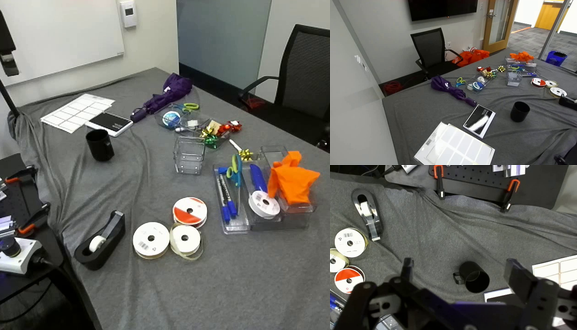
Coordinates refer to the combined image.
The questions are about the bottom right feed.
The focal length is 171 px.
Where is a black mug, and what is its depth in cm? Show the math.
Position in the image: (469, 271)
Opposite edges: (459, 267), (485, 289)
Span in pixels = √((485 − 459)² + (289 − 267)²) = 34 px
True span ≈ 11.8 cm
Distance = focal length × true span / span in pixels = 171 × 11.8 / 34 = 59.3 cm
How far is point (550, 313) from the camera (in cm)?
8.1
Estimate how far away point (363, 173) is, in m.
0.56
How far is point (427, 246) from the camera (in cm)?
62.6
